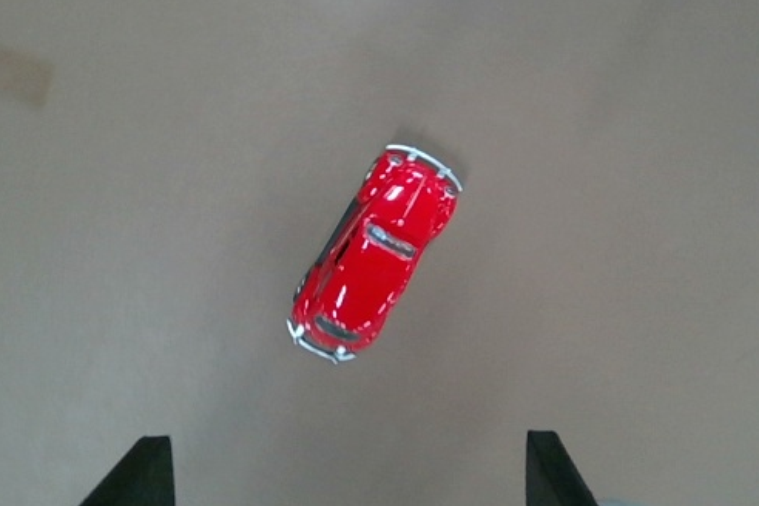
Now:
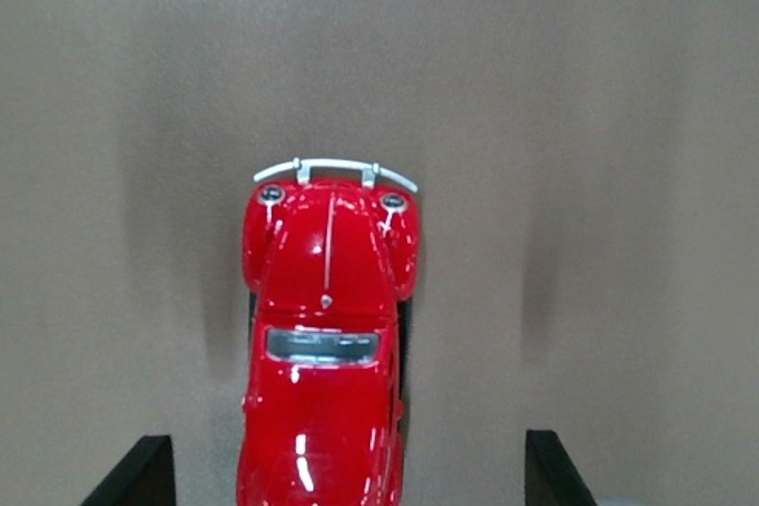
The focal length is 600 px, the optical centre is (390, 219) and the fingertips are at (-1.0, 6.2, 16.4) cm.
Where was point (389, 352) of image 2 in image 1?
[415, 260]
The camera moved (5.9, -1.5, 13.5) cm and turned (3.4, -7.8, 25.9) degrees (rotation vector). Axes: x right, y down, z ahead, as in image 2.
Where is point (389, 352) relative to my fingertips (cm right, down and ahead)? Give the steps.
Same point in image 1: (415, 260)
Lens distortion: small
With the camera's turn undone = (415, 260) rotated by (-3.4, 7.8, -25.9) degrees = (519, 262)
Disparity in x = 519 − 389 = 130 px
Pixels from centre = 519 − 390 = 129 px
Depth = (focal length × move right − pixels from centre × move ahead) / disparity = (600 × 5.9 − 129 × 13.5) / 130 = (3540 − 1741.5) / 130 = 1798.5 / 130 = 13.8 cm
Right of the camera = (x − centre x) × depth / focal length = (389 − 390) × 13.8 / 600 = 0.0 cm
Down from the camera = (y − centre y) × depth / focal length = (352 − 219) × 13.8 / 600 = 3.1 cm
Offset = (right, down, depth) − fingertips = (0.0, 3.1, 13.8) − (-1.0, 6.2, 16.4) = (1.0, -3.1, -2.6) cm
Between the fingers? no
